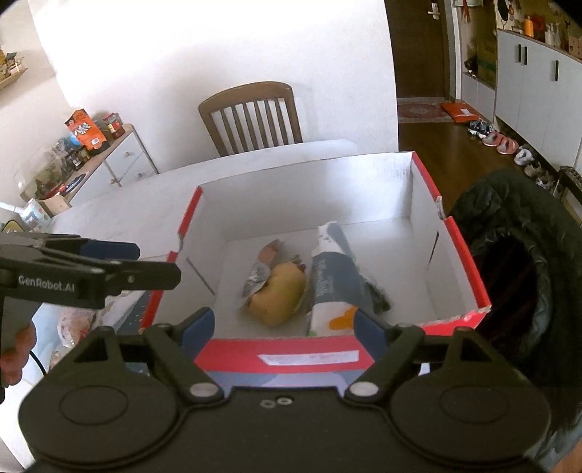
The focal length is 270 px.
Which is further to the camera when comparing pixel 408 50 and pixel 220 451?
pixel 408 50

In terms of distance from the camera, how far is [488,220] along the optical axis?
0.367 meters

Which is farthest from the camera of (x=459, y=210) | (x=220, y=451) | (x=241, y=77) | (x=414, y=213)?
(x=241, y=77)

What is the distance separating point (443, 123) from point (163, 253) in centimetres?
222.7

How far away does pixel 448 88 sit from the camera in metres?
1.901

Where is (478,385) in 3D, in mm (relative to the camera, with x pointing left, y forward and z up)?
(-49, 49, -34)

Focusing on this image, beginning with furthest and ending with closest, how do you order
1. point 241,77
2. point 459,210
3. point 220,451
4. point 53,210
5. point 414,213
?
1. point 241,77
2. point 53,210
3. point 459,210
4. point 414,213
5. point 220,451

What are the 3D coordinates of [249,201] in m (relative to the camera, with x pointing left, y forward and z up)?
(0.044, 0.337, 0.060)

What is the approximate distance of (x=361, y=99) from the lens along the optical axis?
994mm

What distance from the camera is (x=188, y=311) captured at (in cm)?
26.5

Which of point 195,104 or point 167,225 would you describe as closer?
point 167,225

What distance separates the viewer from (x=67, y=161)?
900mm

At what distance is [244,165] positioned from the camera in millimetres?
534

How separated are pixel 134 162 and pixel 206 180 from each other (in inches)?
33.44

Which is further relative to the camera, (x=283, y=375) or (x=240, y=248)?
(x=240, y=248)

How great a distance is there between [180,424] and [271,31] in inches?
44.86

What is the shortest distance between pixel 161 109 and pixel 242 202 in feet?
3.430

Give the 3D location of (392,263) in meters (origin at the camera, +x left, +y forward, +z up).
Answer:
(-0.126, 0.301, -0.018)

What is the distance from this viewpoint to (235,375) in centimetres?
25.7

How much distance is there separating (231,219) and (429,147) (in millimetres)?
1738

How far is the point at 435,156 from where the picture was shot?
1495 millimetres

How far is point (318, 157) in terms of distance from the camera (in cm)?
49.3

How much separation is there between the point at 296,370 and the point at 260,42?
1089 millimetres
